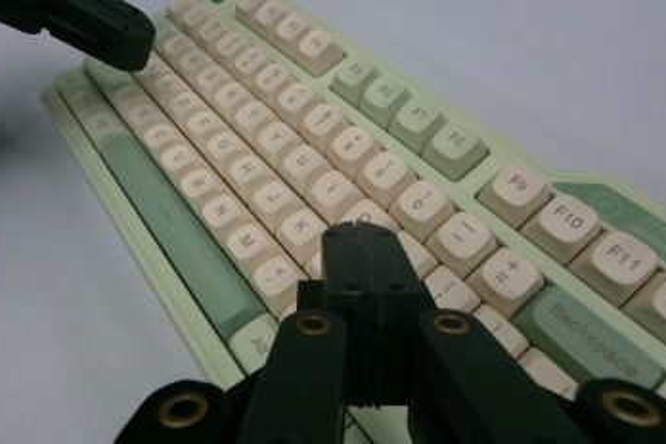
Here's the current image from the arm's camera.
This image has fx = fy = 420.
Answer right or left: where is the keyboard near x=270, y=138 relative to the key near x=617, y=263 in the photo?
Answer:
left
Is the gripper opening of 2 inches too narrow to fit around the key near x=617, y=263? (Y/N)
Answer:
N
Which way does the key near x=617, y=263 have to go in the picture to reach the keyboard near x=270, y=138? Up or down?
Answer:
up
